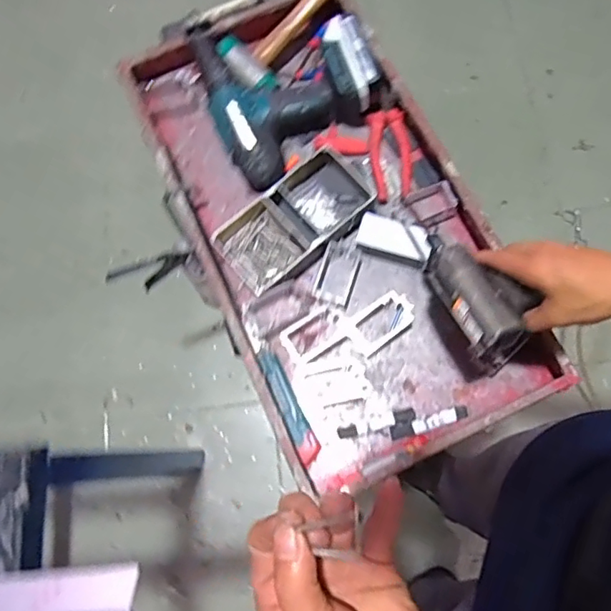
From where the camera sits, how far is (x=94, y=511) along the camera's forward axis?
4.206 feet

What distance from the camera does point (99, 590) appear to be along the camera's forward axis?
505 mm

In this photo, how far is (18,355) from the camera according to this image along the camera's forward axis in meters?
1.424

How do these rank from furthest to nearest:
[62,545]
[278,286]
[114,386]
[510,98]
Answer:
[510,98] > [114,386] > [62,545] > [278,286]

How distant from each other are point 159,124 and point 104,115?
2.577 feet

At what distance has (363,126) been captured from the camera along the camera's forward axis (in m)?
0.803

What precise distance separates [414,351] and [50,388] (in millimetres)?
1040

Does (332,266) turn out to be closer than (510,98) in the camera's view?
Yes

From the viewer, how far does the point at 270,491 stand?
1293 mm

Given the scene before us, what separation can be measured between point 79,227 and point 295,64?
89.8 cm

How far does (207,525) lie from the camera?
4.253 ft

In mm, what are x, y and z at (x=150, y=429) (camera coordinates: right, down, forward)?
(-367, 293, 1336)

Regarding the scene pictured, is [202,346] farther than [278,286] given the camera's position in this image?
Yes

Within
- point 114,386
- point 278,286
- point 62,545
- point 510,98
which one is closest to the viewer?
point 278,286

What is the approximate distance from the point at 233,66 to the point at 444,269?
446 mm

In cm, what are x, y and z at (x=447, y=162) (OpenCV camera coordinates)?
(18.7, -18.9, 71.7)

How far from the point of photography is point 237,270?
74.5 centimetres

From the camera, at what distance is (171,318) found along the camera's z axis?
1.377m

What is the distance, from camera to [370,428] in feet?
2.256

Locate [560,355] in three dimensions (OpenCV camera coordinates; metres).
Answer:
(0.306, 0.060, 0.659)

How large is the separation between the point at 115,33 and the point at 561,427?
1.650m

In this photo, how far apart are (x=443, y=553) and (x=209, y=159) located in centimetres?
99.9
